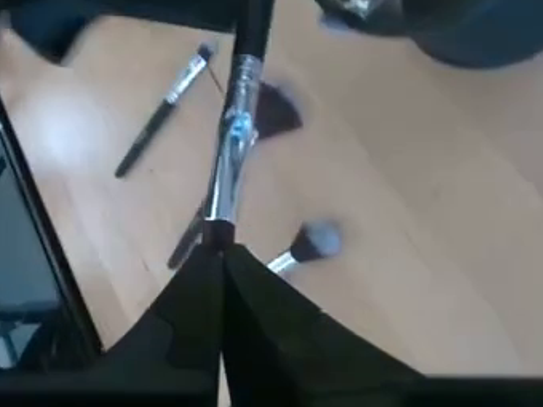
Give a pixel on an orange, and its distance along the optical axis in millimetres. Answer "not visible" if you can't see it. not visible
